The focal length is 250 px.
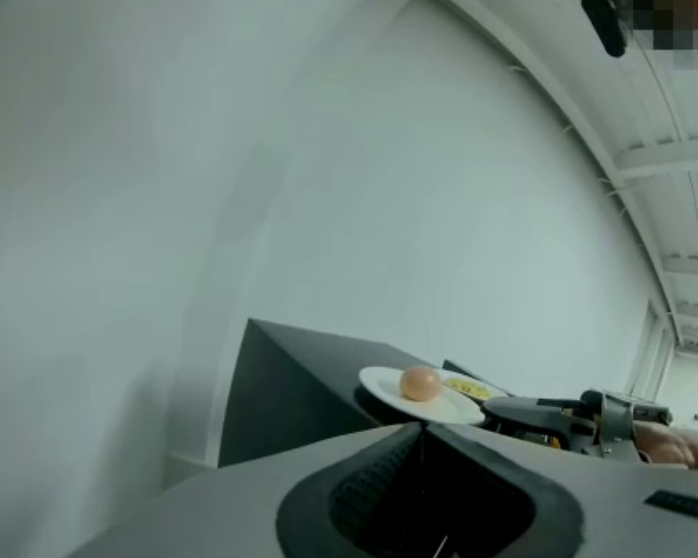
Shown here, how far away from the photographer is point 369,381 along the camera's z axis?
10.17 inches

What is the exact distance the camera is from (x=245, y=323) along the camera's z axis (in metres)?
0.816

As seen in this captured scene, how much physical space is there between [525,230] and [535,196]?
0.752ft

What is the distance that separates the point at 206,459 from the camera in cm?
77.1

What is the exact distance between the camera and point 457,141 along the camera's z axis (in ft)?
3.249

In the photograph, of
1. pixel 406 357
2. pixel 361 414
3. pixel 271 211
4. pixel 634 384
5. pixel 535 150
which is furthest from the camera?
pixel 634 384

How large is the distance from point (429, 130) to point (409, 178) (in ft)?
0.850

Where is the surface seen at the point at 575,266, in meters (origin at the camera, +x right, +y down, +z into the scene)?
(1.470, -0.116, 1.220)

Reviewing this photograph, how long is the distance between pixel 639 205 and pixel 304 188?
2.632m

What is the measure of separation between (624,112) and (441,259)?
1771 mm

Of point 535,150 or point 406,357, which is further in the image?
point 535,150

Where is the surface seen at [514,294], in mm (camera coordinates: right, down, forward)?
(832, 71, 1087)

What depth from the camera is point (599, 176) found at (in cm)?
129.2

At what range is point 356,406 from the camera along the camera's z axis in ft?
0.687

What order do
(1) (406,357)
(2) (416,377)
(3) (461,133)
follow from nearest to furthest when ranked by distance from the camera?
1. (2) (416,377)
2. (1) (406,357)
3. (3) (461,133)

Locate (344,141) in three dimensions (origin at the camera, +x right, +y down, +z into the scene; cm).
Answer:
(-3.3, -49.7, 87.9)

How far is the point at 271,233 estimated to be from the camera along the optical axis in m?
0.833

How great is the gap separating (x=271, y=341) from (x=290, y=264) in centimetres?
52.9

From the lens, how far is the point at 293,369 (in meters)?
0.288

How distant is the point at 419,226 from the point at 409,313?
347 mm

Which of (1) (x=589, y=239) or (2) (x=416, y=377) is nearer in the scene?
(2) (x=416, y=377)

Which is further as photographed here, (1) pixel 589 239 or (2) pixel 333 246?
(1) pixel 589 239

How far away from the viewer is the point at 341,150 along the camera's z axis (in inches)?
34.55
